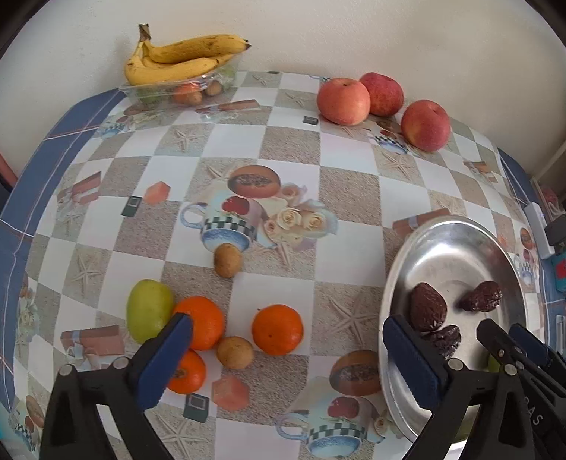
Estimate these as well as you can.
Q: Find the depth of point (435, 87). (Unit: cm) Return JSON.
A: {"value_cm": 31.5}
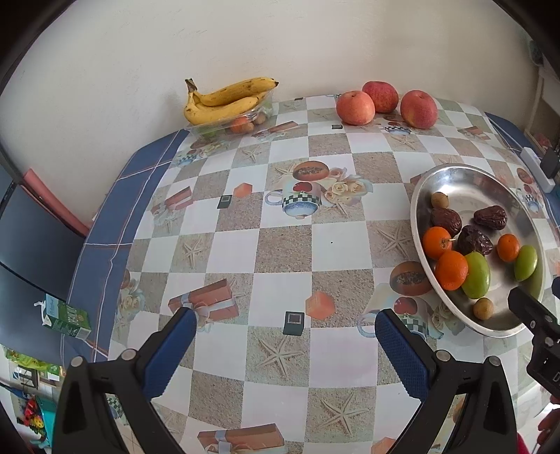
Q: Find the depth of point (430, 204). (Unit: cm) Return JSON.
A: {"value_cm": 22.9}
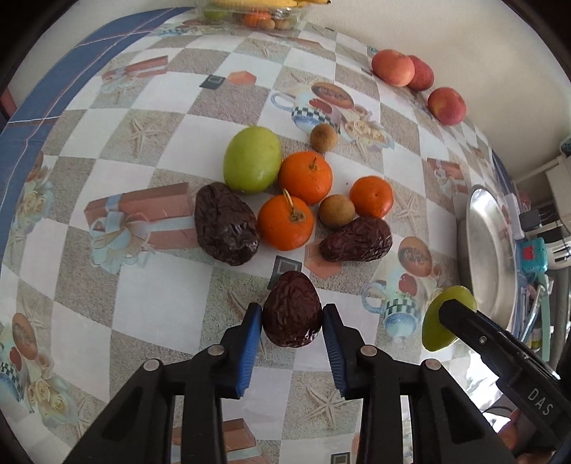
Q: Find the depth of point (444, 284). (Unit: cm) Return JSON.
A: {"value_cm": 19.9}
